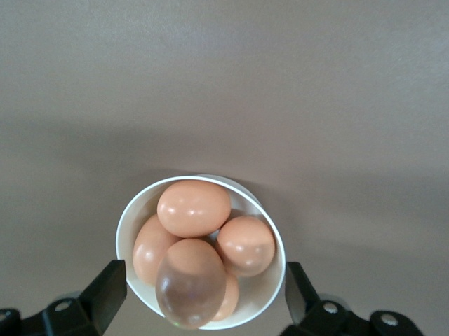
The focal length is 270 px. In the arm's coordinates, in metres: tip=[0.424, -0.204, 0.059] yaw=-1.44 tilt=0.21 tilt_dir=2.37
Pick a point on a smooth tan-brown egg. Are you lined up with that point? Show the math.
Smooth tan-brown egg: at (191, 283)
Spot straight below the gripper: (208, 266)
Offset right in the picture ~ -0.009 m
Offset up in the picture ~ -0.006 m
Picture right, in the arm's axes = (cos(yaw), sin(yaw)) = (cos(-1.44), sin(-1.44)) = (0.130, -0.991)
Picture up, in the arm's axes = (-sin(yaw), cos(yaw)) = (0.991, 0.130)
Move = offset right * picture right + offset up * picture up = -0.009 * (0.130, -0.991) + (-0.006) * (0.991, 0.130) = (-0.007, 0.008) m
New position = tip + move = (0.424, -0.204) + (-0.007, 0.008) = (0.417, -0.196) m
Distance to move = sqrt((-0.007)**2 + 0.008**2) = 0.011 m
Lined up (within 0.02 m)? 0.011 < 0.02, so yes
